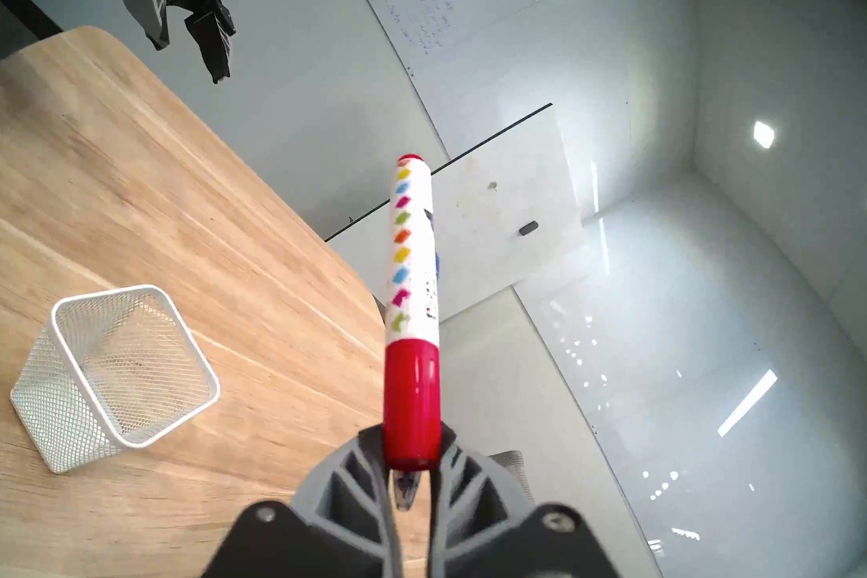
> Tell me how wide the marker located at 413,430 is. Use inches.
0.6 inches
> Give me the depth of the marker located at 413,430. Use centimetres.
10.2 centimetres
